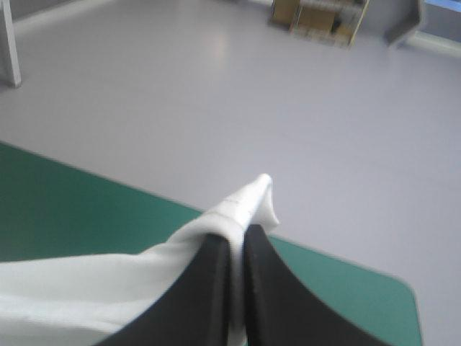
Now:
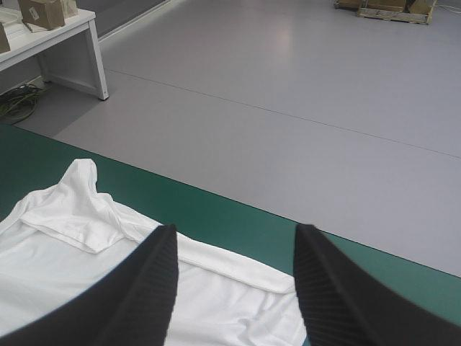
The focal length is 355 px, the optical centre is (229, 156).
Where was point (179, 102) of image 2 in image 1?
[104, 97]
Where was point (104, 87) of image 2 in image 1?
[16, 73]
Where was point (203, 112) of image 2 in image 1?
[130, 110]
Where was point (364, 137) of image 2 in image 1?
[290, 146]
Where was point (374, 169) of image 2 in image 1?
[298, 177]
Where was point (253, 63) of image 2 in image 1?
[187, 65]
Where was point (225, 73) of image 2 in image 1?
[157, 72]
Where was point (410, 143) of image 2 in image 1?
[332, 154]
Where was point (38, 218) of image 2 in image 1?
out of view
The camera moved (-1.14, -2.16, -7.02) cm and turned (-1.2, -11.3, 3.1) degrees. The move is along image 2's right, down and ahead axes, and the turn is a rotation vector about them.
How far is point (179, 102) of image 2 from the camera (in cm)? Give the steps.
Match in image 1: (104, 97)
Lens distortion: small
Without the rotation = (104, 97) rotated by (1.2, 11.3, -3.1) degrees = (175, 97)
Disparity in y = 97 - 102 = -5 px, too small to triangulate
Estimated depth ≈ 259.3 cm
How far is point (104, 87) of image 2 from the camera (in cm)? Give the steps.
Match in image 1: (16, 73)
Lens distortion: small
Without the rotation = (16, 73) rotated by (1.2, 11.3, -3.1) degrees = (98, 82)
Disparity in x = 98 - 104 = -6 px, too small to triangulate
Estimated depth ≈ 257.7 cm
